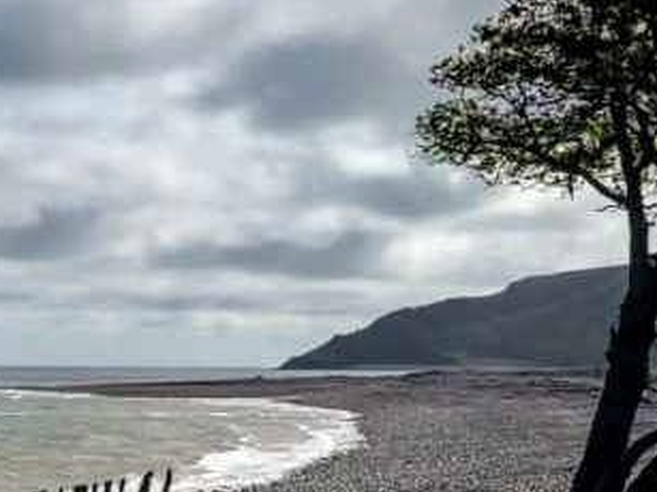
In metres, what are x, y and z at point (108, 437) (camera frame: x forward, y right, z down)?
(76.16, -13.26, 11.69)

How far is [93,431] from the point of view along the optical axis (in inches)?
3233

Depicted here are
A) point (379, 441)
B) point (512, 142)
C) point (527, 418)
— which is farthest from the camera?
point (527, 418)

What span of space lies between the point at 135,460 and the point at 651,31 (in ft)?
152

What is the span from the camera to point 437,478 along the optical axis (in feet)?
138

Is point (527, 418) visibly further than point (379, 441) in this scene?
Yes

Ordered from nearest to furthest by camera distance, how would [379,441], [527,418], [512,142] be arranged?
[512,142]
[379,441]
[527,418]

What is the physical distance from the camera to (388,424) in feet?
256

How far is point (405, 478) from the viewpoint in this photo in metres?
43.2

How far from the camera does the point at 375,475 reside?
45018 millimetres

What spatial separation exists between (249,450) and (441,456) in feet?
49.6

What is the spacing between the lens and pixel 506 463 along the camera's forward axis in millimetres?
45900

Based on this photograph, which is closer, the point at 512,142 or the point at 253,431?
the point at 512,142

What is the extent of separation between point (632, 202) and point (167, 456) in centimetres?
4551

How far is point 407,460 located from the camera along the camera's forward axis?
50.7 meters

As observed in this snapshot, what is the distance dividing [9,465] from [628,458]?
4440 centimetres

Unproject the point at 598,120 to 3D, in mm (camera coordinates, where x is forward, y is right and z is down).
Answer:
(21205, 4859, -2257)

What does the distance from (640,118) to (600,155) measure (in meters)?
2.41

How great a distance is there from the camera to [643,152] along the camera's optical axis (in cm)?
2107

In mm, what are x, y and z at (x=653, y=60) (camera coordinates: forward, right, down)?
(19018, 5290, -3016)

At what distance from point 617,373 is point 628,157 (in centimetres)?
376

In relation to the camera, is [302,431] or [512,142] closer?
[512,142]

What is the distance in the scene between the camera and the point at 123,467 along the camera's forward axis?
5726cm
